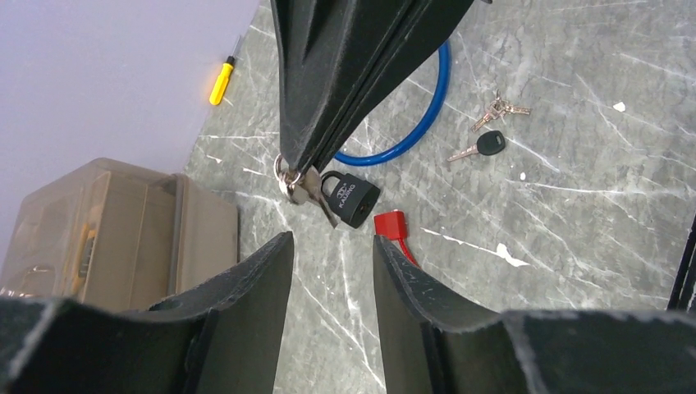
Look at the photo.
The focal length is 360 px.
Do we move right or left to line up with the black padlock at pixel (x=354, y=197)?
right
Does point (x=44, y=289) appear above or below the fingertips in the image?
below
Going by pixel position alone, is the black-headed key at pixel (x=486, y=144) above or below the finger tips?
above
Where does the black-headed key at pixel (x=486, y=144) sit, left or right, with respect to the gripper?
right
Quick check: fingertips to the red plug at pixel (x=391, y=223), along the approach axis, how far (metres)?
0.151 m
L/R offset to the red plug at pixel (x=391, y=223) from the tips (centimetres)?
5.4 cm to the right
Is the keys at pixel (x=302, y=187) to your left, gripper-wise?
yes
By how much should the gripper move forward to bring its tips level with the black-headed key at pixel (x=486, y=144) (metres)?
0.211 m
